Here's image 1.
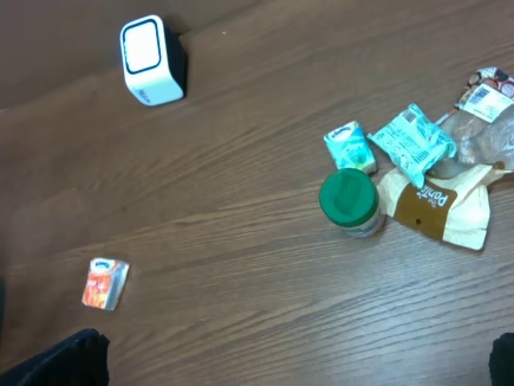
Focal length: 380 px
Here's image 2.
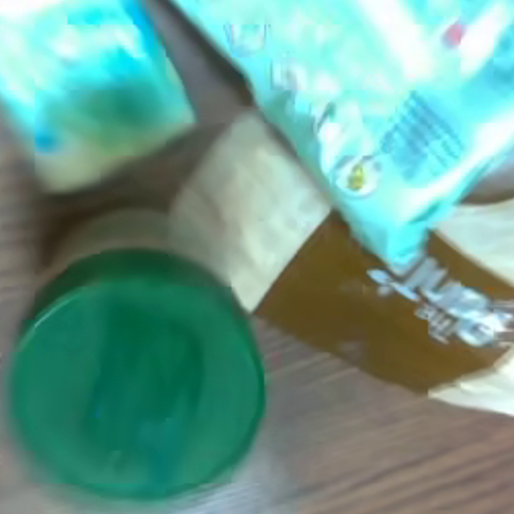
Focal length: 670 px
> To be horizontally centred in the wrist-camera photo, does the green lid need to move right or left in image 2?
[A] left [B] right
[B]
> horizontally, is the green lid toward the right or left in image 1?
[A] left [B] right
[B]
